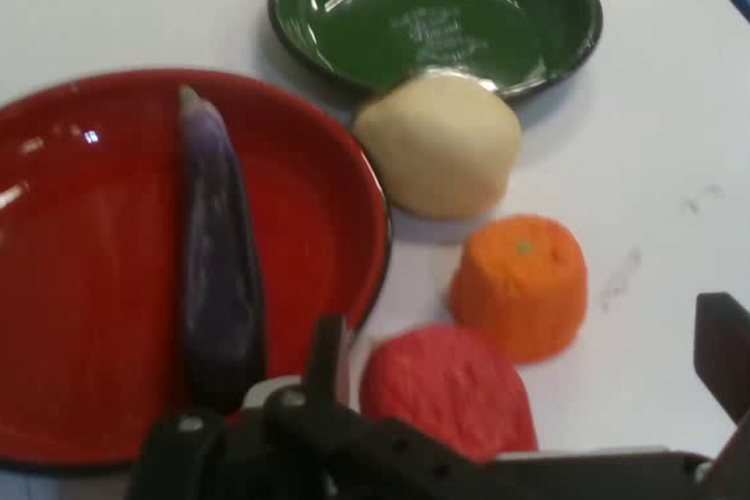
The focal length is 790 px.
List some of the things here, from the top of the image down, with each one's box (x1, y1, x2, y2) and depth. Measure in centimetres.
1. beige toy potato: [353, 74, 521, 219]; 39.4 cm
2. purple eggplant: [180, 86, 266, 414]; 34.6 cm
3. orange toy fruit: [449, 215, 587, 362]; 34.4 cm

